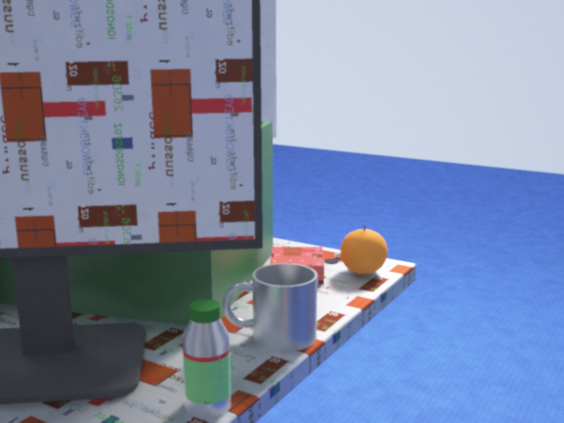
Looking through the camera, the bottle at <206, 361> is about 0.693 m away.
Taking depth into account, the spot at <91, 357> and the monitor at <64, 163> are 0.228 m apart.
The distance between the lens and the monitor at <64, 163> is 0.748 m.
